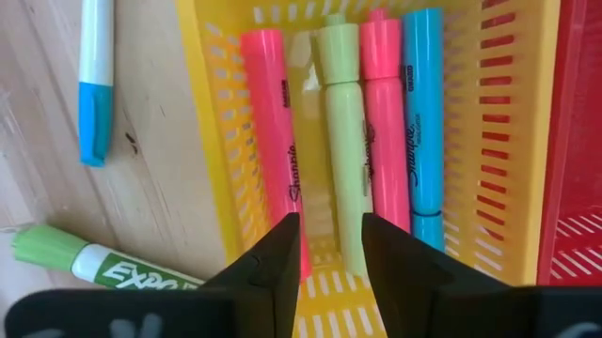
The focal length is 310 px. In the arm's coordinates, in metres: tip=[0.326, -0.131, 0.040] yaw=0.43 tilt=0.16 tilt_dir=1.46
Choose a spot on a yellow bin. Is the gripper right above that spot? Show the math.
Yellow bin: pixel (500, 31)
Going straight down, the gripper lands at: (314, 185)
Gap right in the image ≈ 0.062 m
Gap up in the image ≈ 0.067 m
Image right, in the arm's axes = (cos(yaw), sin(yaw)) = (cos(0.43), sin(0.43)) = (0.909, 0.417)
Image up, in the arm's axes = (-sin(yaw), cos(yaw)) = (-0.417, 0.909)
Move = gap right × image right + gap up × image up = 0.062 × (0.909, 0.417) + 0.067 × (-0.417, 0.909) = (0.028, 0.087) m
New position = tip + move = (0.326, -0.131) + (0.028, 0.087) = (0.354, -0.044) m
Distance to move = √(0.028² + 0.087²) = 0.091 m
Lined up (within 0.02 m)? 0.091 ≥ 0.02, so no
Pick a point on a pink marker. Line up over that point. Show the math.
Pink marker: pixel (260, 41)
Going straight down, the gripper lands at: (314, 185)
Gap right in the image ≈ -0.026 m
Gap up in the image ≈ 0.066 m
Image right, in the arm's axes = (cos(yaw), sin(yaw)) = (cos(0.43), sin(0.43)) = (0.909, 0.417)
Image up, in the arm's axes = (-sin(yaw), cos(yaw)) = (-0.417, 0.909)
Move = gap right × image right + gap up × image up = -0.026 × (0.909, 0.417) + 0.066 × (-0.417, 0.909) = (-0.051, 0.049) m
New position = tip + move = (0.326, -0.131) + (-0.051, 0.049) = (0.275, -0.082) m
Distance to move = √((-0.051)² + 0.049²) = 0.071 m
Lined up before moving (within 0.02 m)? 0.071 ≥ 0.02, so no
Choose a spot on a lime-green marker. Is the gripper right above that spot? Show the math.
Lime-green marker: pixel (340, 34)
Going straight down, the gripper lands at: (314, 185)
Gap right in the image ≈ 0.006 m
Gap up in the image ≈ 0.069 m
Image right, in the arm's axes = (cos(yaw), sin(yaw)) = (cos(0.43), sin(0.43)) = (0.909, 0.417)
Image up, in the arm's axes = (-sin(yaw), cos(yaw)) = (-0.417, 0.909)
Move = gap right × image right + gap up × image up = 0.006 × (0.909, 0.417) + 0.069 × (-0.417, 0.909) = (-0.023, 0.065) m
New position = tip + move = (0.326, -0.131) + (-0.023, 0.065) = (0.303, -0.066) m
Distance to move = √((-0.023)² + 0.065²) = 0.069 m
Lined up (within 0.02 m)? 0.069 ≥ 0.02, so no
